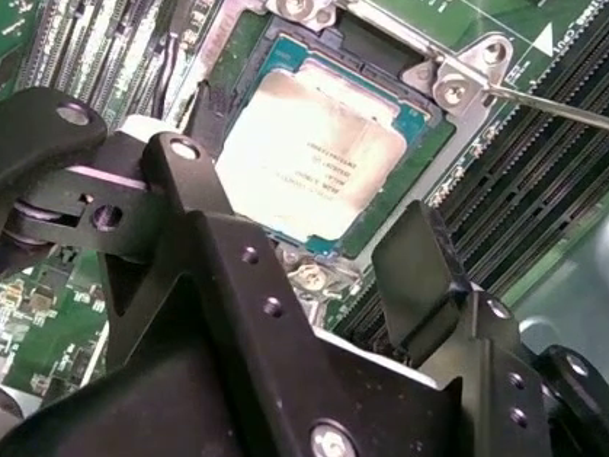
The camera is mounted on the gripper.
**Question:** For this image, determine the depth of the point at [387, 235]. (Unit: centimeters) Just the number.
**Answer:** 15.8

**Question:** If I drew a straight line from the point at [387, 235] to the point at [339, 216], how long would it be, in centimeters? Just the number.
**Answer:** 1.6

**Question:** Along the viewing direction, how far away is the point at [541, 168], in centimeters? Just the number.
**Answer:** 16.6

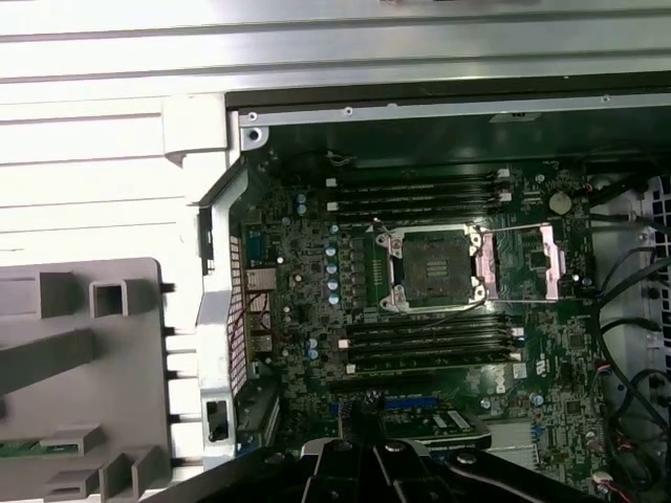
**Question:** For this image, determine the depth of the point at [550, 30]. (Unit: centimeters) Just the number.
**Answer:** 38.6

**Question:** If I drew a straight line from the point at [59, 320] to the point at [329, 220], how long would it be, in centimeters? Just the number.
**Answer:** 25.9

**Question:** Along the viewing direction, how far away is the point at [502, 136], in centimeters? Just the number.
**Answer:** 27.7

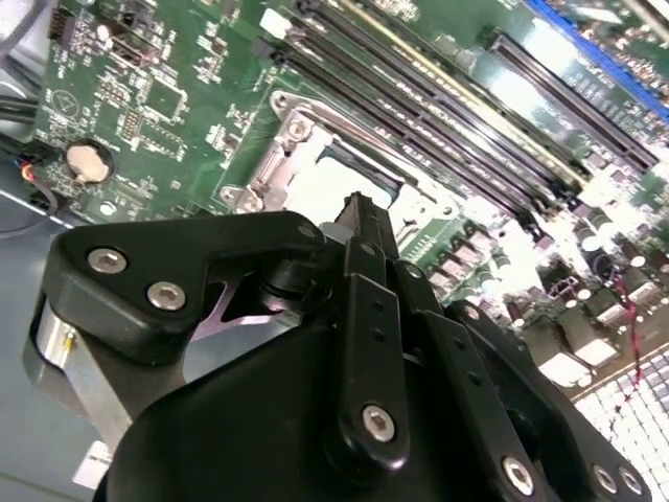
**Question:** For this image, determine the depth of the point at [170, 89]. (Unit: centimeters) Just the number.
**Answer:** 18.5

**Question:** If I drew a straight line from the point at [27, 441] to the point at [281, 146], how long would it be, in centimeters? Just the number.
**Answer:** 15.3

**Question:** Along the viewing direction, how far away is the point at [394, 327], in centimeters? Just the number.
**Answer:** 9.0

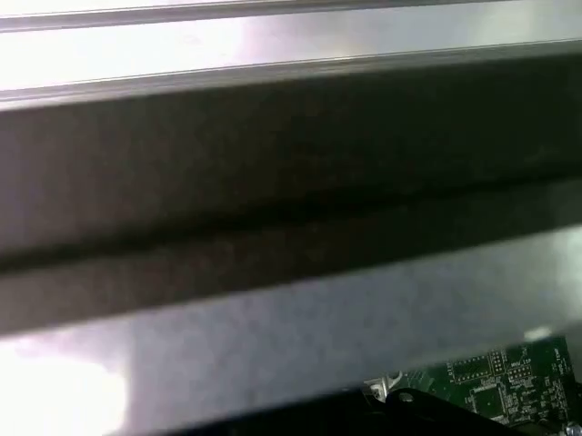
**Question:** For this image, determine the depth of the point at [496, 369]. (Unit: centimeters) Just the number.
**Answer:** 18.1

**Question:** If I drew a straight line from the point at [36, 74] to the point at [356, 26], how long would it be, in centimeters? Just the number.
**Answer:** 17.3

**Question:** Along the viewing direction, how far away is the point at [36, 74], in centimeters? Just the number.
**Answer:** 18.1

